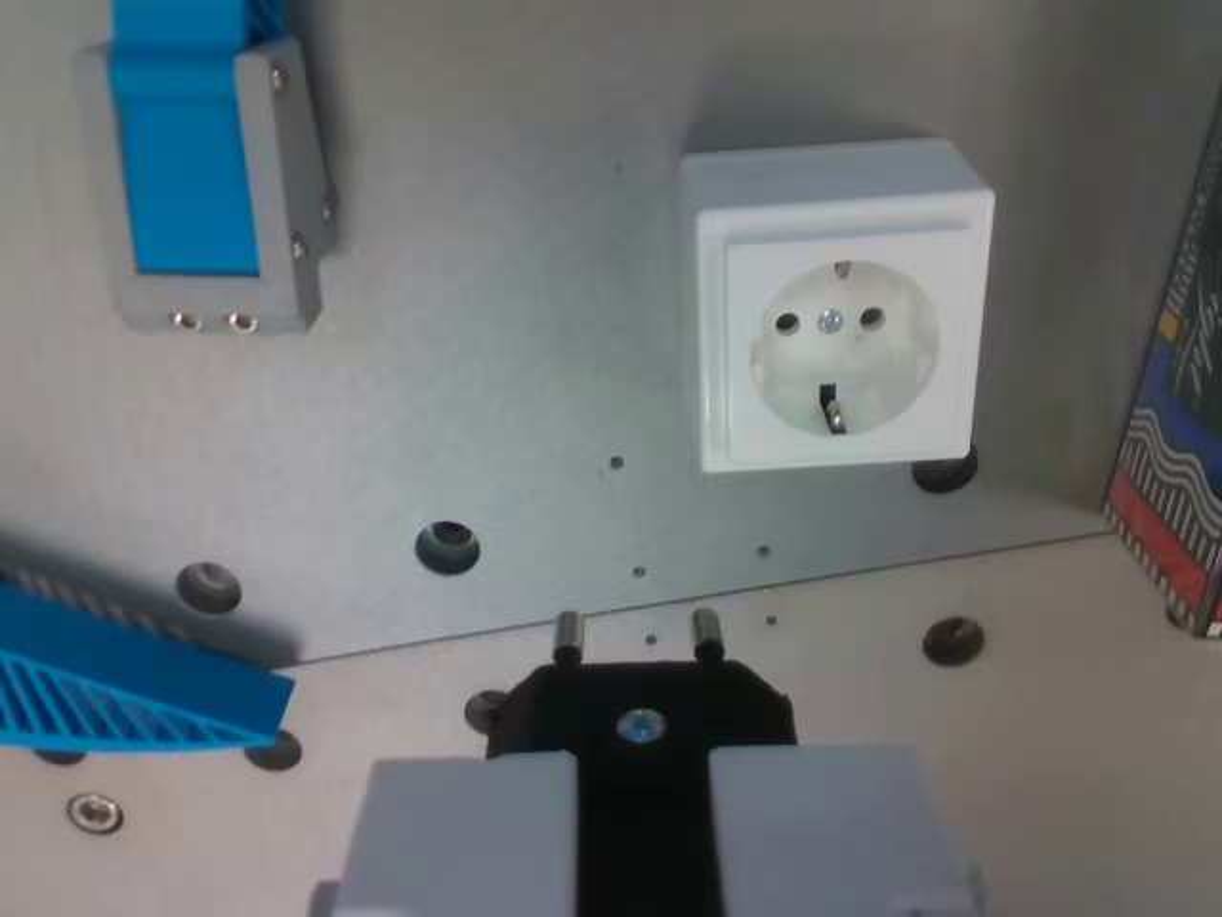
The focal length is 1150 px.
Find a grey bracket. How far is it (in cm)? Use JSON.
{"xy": [277, 300], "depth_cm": 25.4}
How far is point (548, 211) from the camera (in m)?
0.29
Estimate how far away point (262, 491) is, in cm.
32.2
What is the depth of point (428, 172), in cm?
28.1
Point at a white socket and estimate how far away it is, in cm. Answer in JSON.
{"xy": [837, 258], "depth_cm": 23.8}
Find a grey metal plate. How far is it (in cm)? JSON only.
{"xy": [493, 348], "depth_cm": 30.2}
